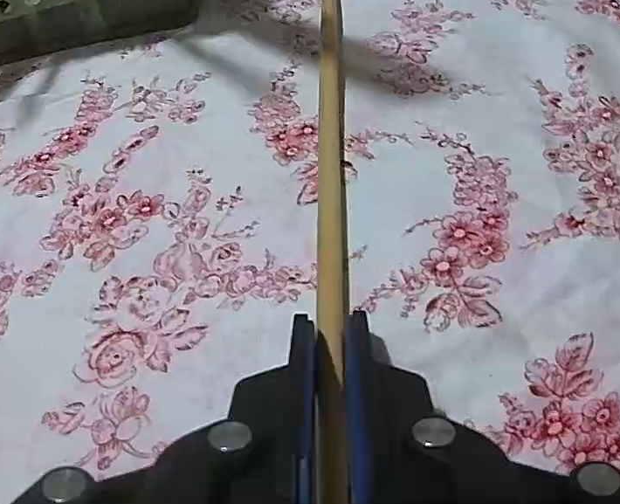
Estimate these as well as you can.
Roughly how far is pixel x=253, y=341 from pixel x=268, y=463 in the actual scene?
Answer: Around 0.066 m
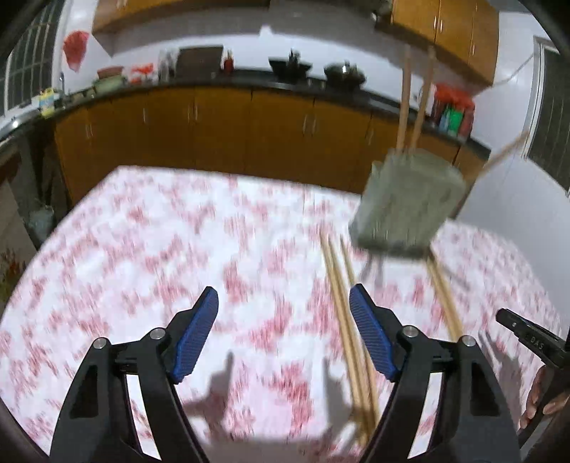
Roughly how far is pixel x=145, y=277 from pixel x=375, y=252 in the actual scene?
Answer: Around 0.303 m
